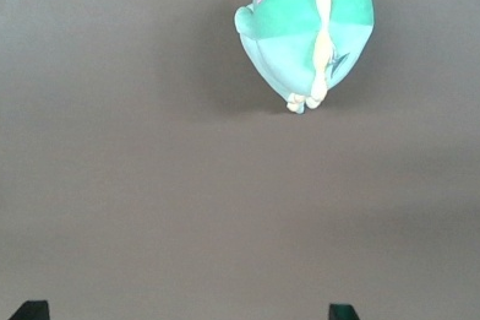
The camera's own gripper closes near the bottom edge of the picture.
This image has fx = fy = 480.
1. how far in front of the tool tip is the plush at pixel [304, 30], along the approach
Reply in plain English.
Projected onto the approach axis, the distance from the fingertips to the plush at pixel [304, 30] comes to 23.8 cm.
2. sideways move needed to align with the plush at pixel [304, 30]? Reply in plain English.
Lining my fingers up with the plush at pixel [304, 30] takes a sideways move of 7.8 cm right.
